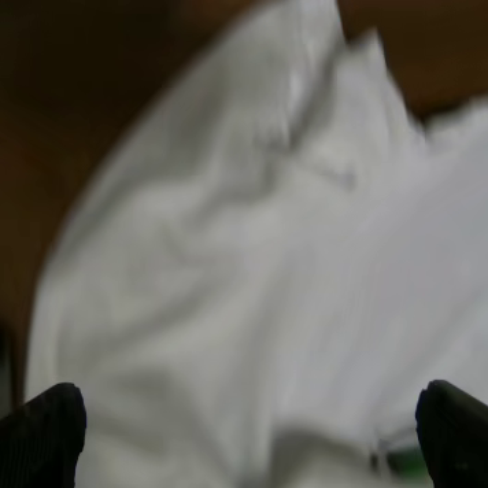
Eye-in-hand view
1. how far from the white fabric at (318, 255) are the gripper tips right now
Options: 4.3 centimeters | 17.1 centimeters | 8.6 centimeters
17.1 centimeters
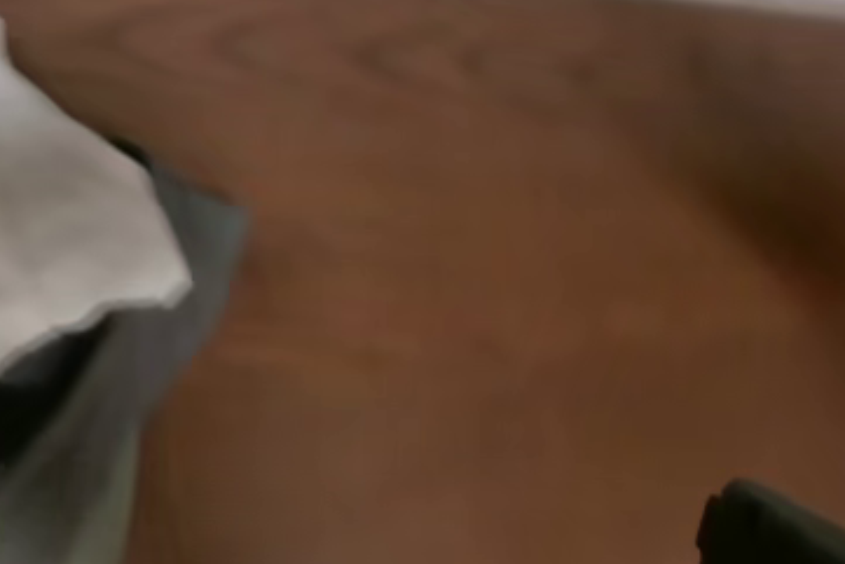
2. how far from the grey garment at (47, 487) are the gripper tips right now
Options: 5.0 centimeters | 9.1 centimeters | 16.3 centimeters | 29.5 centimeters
29.5 centimeters
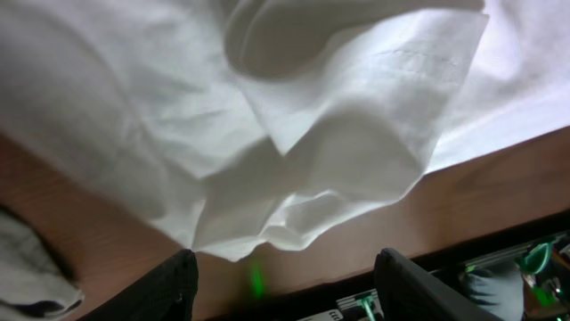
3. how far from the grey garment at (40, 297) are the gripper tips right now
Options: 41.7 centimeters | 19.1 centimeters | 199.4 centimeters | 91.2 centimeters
19.1 centimeters
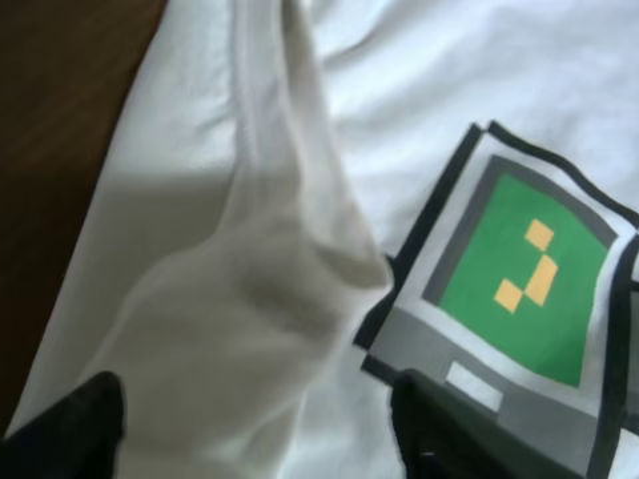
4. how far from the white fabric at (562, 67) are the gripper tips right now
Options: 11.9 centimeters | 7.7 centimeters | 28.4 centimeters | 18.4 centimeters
18.4 centimeters
